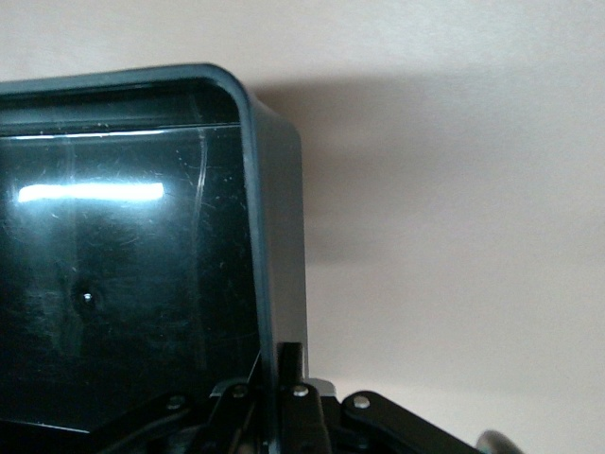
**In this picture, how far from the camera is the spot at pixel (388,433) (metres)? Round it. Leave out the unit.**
0.09

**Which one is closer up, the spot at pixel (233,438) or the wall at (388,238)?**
spot at pixel (233,438)

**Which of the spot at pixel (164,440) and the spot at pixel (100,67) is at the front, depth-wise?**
spot at pixel (164,440)

